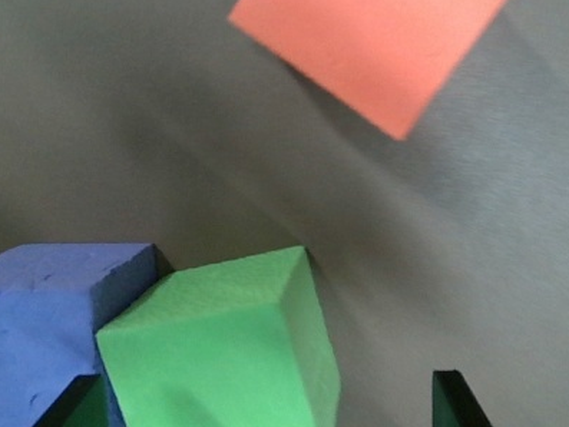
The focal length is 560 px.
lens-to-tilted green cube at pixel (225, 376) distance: 16.9 centimeters
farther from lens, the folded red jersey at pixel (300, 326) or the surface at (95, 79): not in this picture
